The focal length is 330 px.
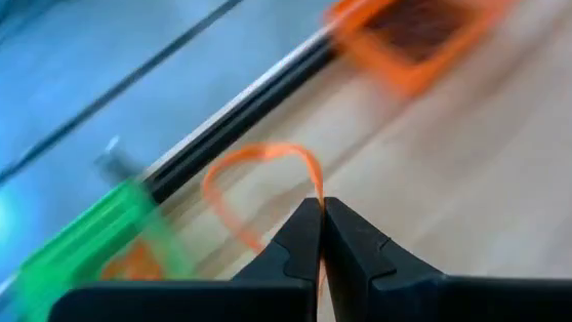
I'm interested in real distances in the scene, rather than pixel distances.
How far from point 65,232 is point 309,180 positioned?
0.203 metres

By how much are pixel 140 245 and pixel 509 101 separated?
1.157 ft

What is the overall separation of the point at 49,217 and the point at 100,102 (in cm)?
60.2

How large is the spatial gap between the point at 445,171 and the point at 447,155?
0.051 feet

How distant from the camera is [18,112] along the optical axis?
5.932 feet

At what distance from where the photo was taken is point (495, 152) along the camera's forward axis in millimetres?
269

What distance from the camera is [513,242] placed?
0.239 m

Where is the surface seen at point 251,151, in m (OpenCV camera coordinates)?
(-0.033, -0.010, 0.325)

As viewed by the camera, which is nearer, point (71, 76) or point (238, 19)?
point (238, 19)

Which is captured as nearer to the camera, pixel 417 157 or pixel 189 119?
pixel 417 157

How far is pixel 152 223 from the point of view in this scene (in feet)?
0.923

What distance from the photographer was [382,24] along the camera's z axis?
1.128 feet

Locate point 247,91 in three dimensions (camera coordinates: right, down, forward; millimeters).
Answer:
(-39, -70, 338)

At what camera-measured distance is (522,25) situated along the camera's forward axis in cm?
31.4

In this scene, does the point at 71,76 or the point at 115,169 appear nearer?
the point at 115,169

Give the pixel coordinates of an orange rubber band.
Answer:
(259,174)

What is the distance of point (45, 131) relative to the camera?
1.697 metres

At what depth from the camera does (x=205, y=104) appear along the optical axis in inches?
59.58
